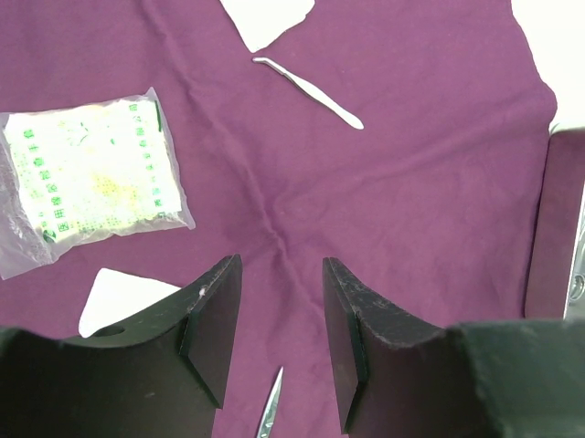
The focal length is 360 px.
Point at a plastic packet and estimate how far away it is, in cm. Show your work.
Position in the image: (90, 171)
Opposite edges: (60, 110), (95, 241)
Span in pixels = sqrt((95 - 60)^2 + (241 - 110)^2) = 136 px
True span ≈ 8.6 cm
Distance from the camera = focal length * true span / span in pixels = 360 * 8.6 / 136 = 22.8 cm
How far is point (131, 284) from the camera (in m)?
0.252
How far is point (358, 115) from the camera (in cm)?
29.5
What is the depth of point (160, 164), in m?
0.243
